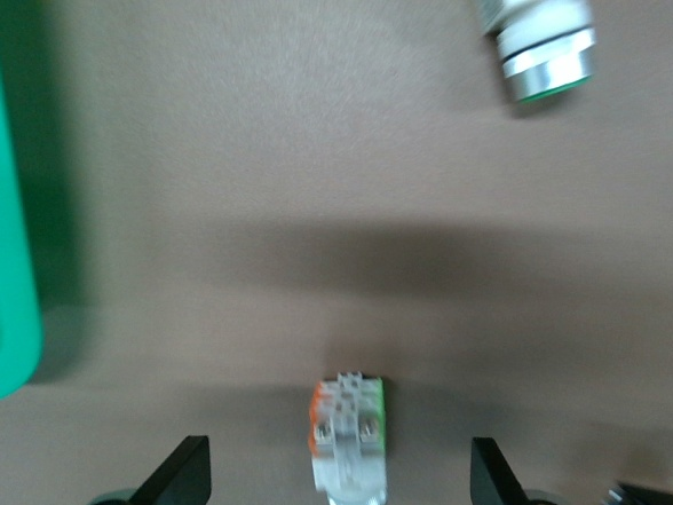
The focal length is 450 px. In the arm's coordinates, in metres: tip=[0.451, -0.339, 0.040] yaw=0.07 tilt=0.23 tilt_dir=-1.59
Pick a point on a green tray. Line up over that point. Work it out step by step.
Green tray: at (21, 337)
Spot straight below the gripper: (344, 421)
Gap right in the image ≈ -0.123 m
Gap up in the image ≈ 0.040 m
Image right, in the arm's axes = (cos(yaw), sin(yaw)) = (cos(0.07), sin(0.07)) = (0.998, 0.070)
Image up, in the arm's axes = (-sin(yaw), cos(yaw)) = (-0.070, 0.998)
Move = gap right × image right + gap up × image up = -0.123 × (0.998, 0.070) + 0.040 × (-0.070, 0.998) = (-0.126, 0.031) m
New position = tip + move = (0.451, -0.339) + (-0.126, 0.031) = (0.325, -0.308) m
Length of the move = √((-0.126)² + 0.031²) = 0.130 m
Lined up already (within 0.02 m)? 0.130 ≥ 0.02, so no
